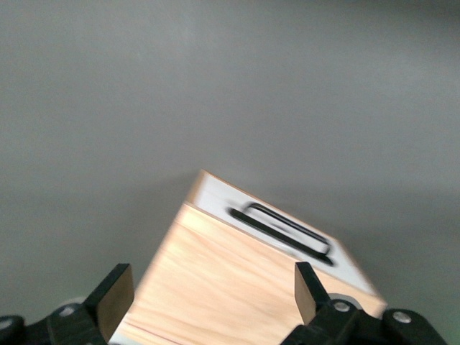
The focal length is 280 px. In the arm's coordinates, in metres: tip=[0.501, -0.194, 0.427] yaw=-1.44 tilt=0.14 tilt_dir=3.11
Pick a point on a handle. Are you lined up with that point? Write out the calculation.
Handle: pixel (291, 241)
Going straight down, the gripper lands at: (231, 158)
Error right in the image ~ 0.100 m
Error up in the image ~ -0.113 m
Image right, in the arm's axes = (cos(yaw), sin(yaw)) = (cos(-1.44), sin(-1.44)) = (0.130, -0.991)
Image up, in the arm's axes = (-sin(yaw), cos(yaw)) = (0.991, 0.130)
Move = error right * image right + error up * image up = 0.100 * (0.130, -0.991) + (-0.113) * (0.991, 0.130) = (-0.099, -0.114) m
New position = tip + move = (0.501, -0.194) + (-0.099, -0.114) = (0.402, -0.308) m
Distance to move = sqrt((-0.099)**2 + (-0.114)**2) = 0.151 m
Lined up (within 0.02 m)? 0.151 >= 0.02, so no
